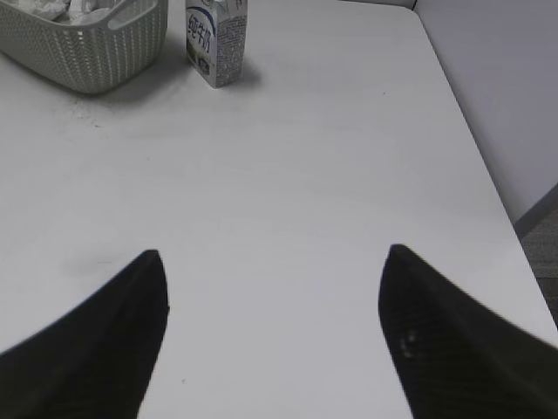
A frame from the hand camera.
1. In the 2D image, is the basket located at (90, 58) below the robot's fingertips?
no
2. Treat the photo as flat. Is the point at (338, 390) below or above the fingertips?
below
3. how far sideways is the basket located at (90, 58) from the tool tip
7 in left
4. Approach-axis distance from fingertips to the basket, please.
13 in
